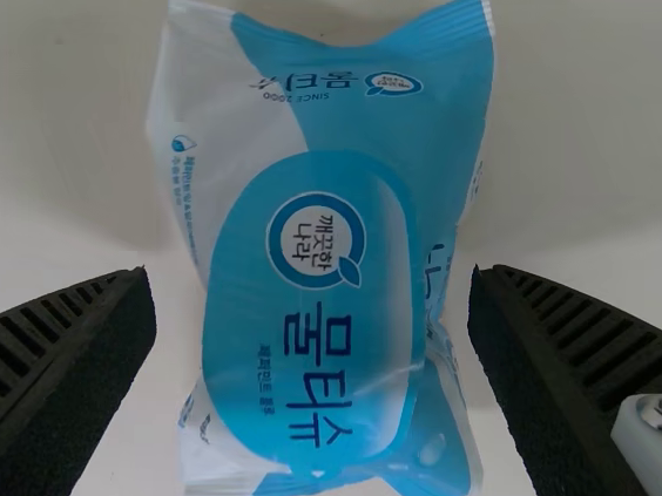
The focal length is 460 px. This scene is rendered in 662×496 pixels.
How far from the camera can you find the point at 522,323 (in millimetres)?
89

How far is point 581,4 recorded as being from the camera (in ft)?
0.463

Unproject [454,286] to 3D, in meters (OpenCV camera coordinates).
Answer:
(0.044, 0.014, 0.163)

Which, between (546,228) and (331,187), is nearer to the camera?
(331,187)

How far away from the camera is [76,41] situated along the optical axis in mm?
149

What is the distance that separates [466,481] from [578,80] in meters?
0.127

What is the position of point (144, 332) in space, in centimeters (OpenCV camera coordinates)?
(-4.5, 2.1, 11.3)

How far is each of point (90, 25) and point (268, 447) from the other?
0.455 ft

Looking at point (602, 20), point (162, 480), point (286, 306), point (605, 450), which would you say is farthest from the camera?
point (162, 480)

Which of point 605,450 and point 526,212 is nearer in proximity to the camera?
point 605,450

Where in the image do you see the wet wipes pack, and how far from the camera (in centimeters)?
(309, 240), 10.0 centimeters

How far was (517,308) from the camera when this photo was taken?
0.093 metres

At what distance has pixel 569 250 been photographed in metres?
0.158

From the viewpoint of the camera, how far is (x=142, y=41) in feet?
0.486

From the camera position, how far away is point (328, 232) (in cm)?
10.0

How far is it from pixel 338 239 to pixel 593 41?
0.113m

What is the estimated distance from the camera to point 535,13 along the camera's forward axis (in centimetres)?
14.2
